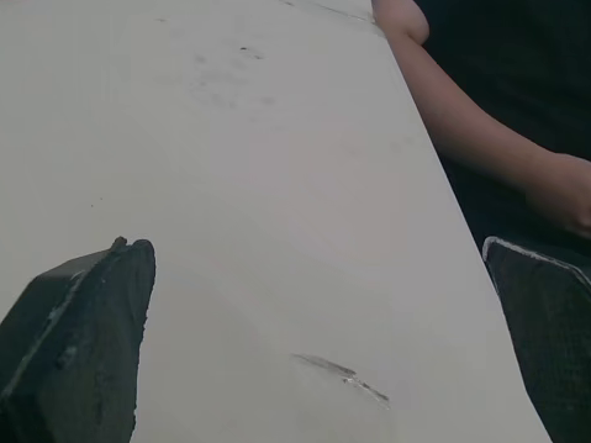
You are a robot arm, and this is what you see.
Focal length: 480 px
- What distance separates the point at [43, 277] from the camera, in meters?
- That's 0.070 m.
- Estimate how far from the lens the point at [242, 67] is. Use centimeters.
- About 34.2 cm from the camera.
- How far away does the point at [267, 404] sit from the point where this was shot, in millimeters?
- Close to 166 mm.
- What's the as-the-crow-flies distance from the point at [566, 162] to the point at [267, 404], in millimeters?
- About 565 mm.
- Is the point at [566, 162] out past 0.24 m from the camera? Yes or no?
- yes
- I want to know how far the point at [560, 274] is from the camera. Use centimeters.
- That's 7.4 cm.
